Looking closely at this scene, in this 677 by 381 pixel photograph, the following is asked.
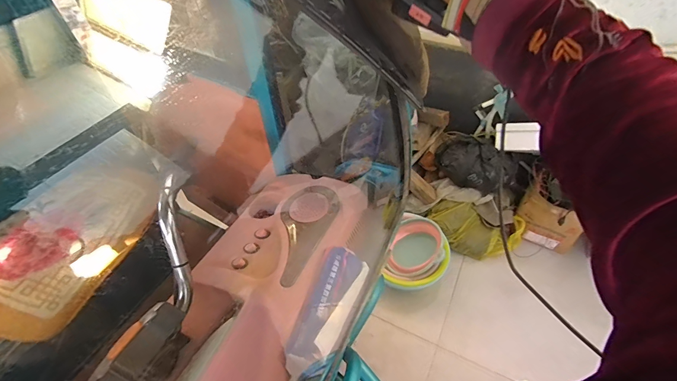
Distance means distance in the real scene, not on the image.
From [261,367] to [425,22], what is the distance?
18.77 inches

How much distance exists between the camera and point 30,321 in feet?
2.581

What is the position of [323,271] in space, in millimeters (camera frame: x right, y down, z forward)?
(-24, 131, 535)

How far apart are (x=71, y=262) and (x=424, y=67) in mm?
983

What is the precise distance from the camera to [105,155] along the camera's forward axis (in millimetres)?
1043

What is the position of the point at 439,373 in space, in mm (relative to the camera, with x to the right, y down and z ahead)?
(391, 707, 1280)

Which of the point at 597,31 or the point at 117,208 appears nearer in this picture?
the point at 597,31

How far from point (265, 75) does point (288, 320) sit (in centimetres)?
42.9

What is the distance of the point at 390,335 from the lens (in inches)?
52.35

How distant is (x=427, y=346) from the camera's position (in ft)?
4.274

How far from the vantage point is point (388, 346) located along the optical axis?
4.333ft

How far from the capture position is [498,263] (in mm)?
1491

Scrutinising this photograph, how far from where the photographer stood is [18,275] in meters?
0.812

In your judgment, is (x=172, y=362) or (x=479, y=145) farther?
(x=479, y=145)

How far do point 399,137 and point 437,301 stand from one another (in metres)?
1.065

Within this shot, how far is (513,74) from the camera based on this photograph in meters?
0.285

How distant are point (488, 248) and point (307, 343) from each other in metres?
1.269

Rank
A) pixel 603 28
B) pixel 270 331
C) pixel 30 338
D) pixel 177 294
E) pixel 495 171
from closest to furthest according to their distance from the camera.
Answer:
pixel 603 28 < pixel 270 331 < pixel 177 294 < pixel 30 338 < pixel 495 171

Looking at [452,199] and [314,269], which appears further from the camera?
[452,199]

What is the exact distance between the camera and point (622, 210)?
0.201m

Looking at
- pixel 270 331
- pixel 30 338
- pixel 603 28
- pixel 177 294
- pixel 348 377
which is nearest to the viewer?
pixel 603 28

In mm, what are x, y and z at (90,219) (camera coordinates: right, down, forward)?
(-689, 82, 920)

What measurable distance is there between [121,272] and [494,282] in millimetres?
1417
